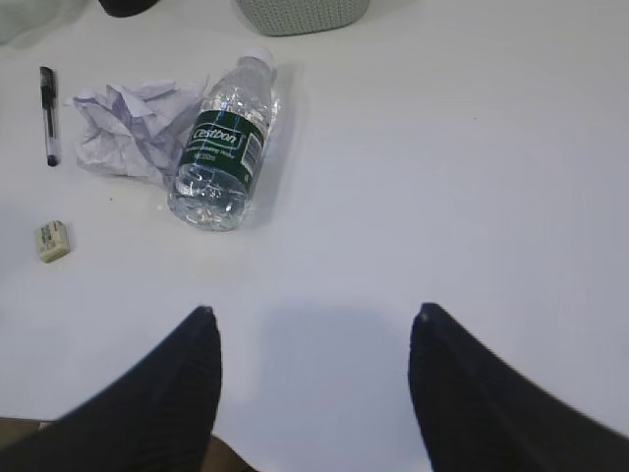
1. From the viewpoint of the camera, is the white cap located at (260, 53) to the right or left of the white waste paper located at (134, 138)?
Right
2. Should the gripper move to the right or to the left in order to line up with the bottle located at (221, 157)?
Left
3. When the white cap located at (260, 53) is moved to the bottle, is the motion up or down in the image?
Down
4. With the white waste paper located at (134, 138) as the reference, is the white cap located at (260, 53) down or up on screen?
Up
